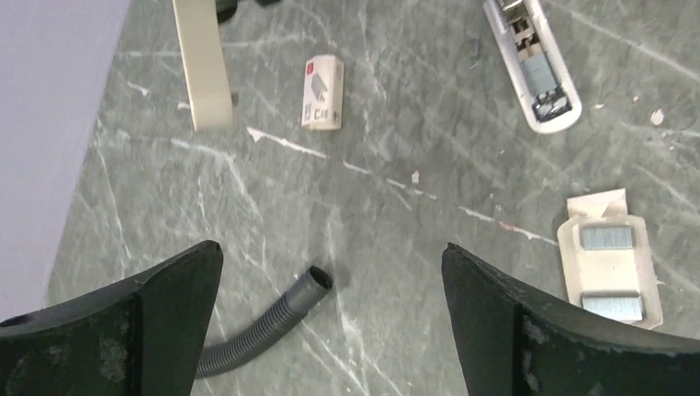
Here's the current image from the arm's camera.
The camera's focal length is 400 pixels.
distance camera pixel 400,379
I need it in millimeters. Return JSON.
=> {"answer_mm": 275}
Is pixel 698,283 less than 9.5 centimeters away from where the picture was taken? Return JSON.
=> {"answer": false}
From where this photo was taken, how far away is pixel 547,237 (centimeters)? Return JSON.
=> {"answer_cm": 23.9}
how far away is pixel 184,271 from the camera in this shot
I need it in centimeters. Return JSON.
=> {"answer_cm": 11.4}
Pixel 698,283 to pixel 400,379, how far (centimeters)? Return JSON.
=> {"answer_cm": 18.0}
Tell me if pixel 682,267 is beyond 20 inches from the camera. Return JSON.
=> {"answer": false}
